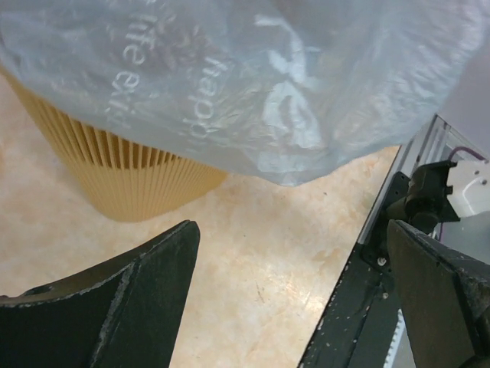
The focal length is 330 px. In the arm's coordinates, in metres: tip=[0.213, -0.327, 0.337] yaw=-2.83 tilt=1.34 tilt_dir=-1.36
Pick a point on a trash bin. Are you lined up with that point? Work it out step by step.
Trash bin: pixel (138, 182)
Going straight down, the gripper lands at: (197, 302)
Error right in the image: about -0.081 m
Error up in the image: about 0.079 m
Image right, in the arm's axes = (cos(yaw), sin(yaw)) = (cos(-2.83), sin(-2.83)) = (-0.952, -0.307)
Image up, in the arm's axes = (-sin(yaw), cos(yaw)) = (0.307, -0.952)
Move = error right * image right + error up * image up = -0.081 * (-0.952, -0.307) + 0.079 * (0.307, -0.952) = (0.101, -0.050) m
Goal = tip + move = (0.213, -0.327) + (0.101, -0.050) = (0.314, -0.377) m
Length of the move = sqrt(0.101^2 + (-0.050)^2) = 0.113 m
Lined up (within 0.02 m)? 0.113 >= 0.02, so no
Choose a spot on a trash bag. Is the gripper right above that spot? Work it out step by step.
Trash bag: pixel (269, 87)
Going straight down, the gripper lands at: (197, 302)
Error right in the image: about -0.016 m, ignoring height (the point only appears right of the landing spot because of the viewpoint)
Error up in the image: about 0.067 m
Image right, in the arm's axes = (cos(yaw), sin(yaw)) = (cos(-2.83), sin(-2.83)) = (-0.952, -0.307)
Image up, in the arm's axes = (-sin(yaw), cos(yaw)) = (0.307, -0.952)
Move = error right * image right + error up * image up = -0.016 * (-0.952, -0.307) + 0.067 * (0.307, -0.952) = (0.036, -0.059) m
Goal = tip + move = (0.213, -0.327) + (0.036, -0.059) = (0.249, -0.386) m
Length of the move = sqrt(0.036^2 + (-0.059)^2) = 0.069 m
Lined up (within 0.02 m)? 0.069 >= 0.02, so no
